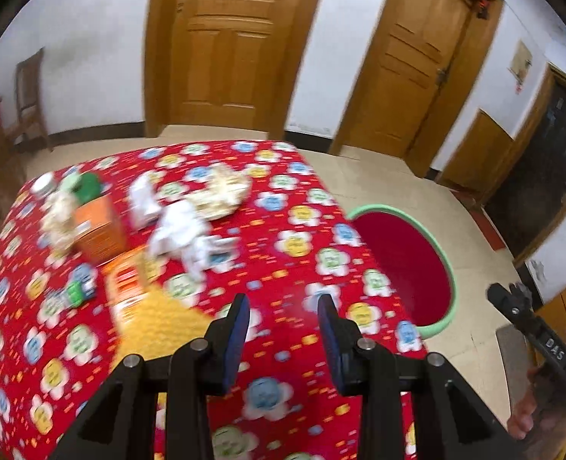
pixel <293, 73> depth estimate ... 117 cm
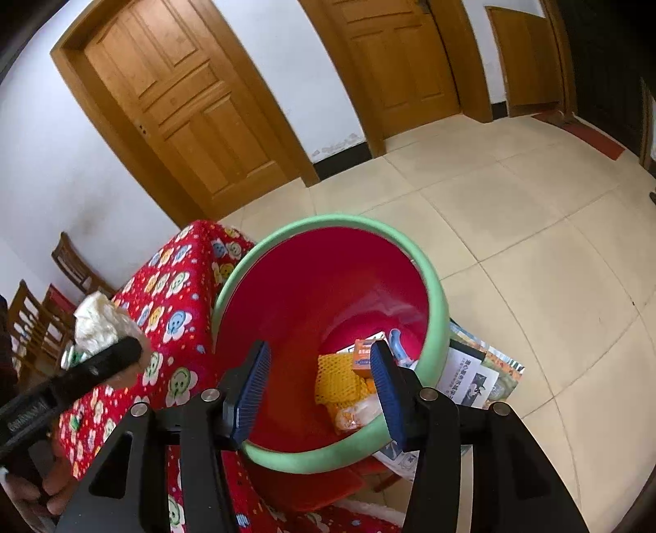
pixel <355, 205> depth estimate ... 118 cm
